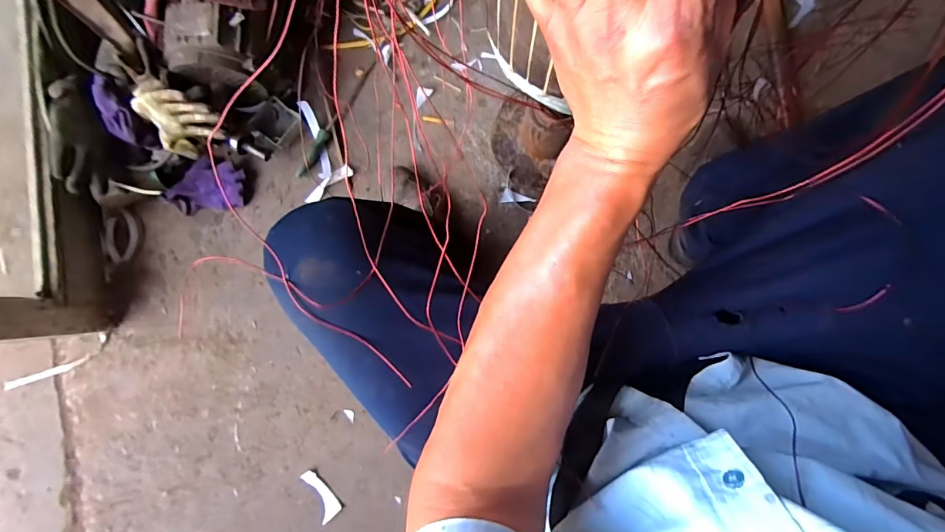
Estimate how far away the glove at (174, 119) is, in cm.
70.7
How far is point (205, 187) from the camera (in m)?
0.755
